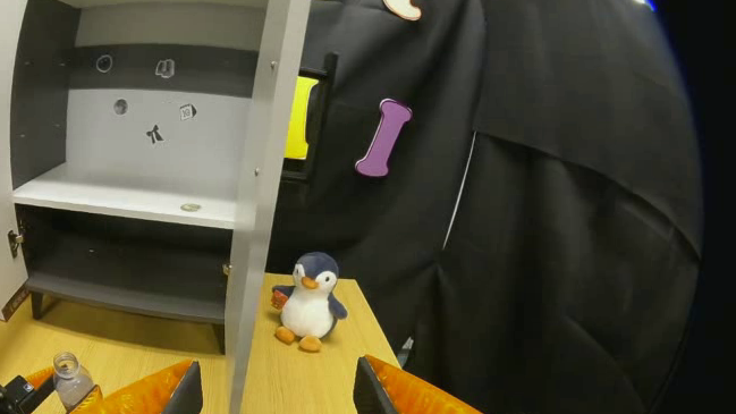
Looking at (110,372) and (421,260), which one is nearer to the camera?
(110,372)

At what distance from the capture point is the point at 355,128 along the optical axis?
106.7 cm

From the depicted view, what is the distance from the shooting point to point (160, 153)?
0.618m

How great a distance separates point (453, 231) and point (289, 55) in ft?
3.768

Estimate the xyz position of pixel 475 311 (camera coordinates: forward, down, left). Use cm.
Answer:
(113.0, 39.5, -40.9)

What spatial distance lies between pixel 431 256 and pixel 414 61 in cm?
83.1

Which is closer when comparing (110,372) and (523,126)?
(110,372)

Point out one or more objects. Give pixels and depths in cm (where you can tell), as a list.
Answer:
- bottle (70,378)
- plush penguin (312,301): 68.6 cm

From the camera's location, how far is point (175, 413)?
3.33 inches

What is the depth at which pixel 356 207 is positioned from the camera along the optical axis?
1179 millimetres

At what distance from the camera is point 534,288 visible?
3.043 ft

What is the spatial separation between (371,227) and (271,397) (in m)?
0.780

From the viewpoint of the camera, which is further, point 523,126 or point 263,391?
point 523,126

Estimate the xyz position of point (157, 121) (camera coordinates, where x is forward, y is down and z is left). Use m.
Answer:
(0.592, -0.217, 0.415)

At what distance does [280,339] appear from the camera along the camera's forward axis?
2.317 ft

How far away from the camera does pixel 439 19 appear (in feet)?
3.282

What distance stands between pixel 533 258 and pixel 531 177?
0.276m

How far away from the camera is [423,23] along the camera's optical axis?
99.5cm
